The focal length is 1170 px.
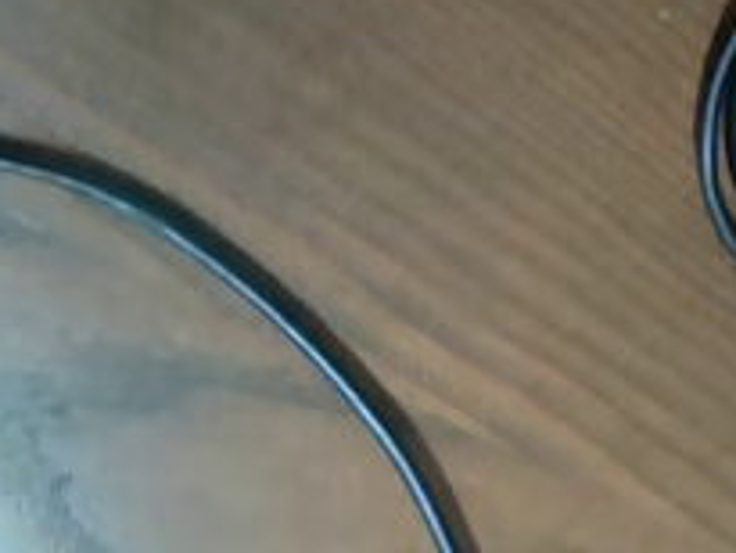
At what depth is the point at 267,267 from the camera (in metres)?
0.235

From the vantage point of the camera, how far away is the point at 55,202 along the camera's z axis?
0.724ft

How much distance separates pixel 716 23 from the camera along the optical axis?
0.248m

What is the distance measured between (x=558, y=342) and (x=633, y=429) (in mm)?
33

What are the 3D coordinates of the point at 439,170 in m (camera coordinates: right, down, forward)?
(0.015, -0.021, 0.239)

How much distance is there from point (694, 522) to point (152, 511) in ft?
0.445

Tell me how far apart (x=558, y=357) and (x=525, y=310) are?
0.015 metres

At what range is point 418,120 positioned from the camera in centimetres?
23.5

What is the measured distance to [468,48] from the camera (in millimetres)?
234

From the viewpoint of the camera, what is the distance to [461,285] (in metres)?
0.249

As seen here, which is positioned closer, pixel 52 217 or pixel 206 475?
pixel 52 217

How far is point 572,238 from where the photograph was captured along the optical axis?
25.3cm

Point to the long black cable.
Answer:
[274, 307]

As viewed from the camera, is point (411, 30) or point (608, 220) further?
point (608, 220)

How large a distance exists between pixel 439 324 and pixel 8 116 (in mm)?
92

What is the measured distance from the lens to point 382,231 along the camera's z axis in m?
0.240

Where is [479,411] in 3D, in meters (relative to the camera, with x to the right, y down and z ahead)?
(0.025, 0.030, 0.259)
